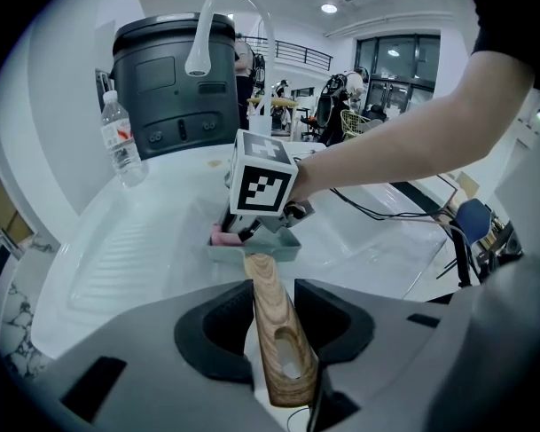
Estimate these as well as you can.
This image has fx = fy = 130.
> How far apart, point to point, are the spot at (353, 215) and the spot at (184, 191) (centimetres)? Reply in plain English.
43.2 centimetres or so.
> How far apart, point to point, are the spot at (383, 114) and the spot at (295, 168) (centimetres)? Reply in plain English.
385.5 centimetres or so.
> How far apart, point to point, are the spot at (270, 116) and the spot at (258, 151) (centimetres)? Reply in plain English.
23.8 centimetres or so.
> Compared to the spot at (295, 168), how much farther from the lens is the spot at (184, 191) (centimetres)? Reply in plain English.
17.0 centimetres behind.
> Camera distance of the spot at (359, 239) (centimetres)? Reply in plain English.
27.6 centimetres, roughly.
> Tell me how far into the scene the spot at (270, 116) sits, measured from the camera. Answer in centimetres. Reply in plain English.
Roughly 28.5 centimetres from the viewpoint.
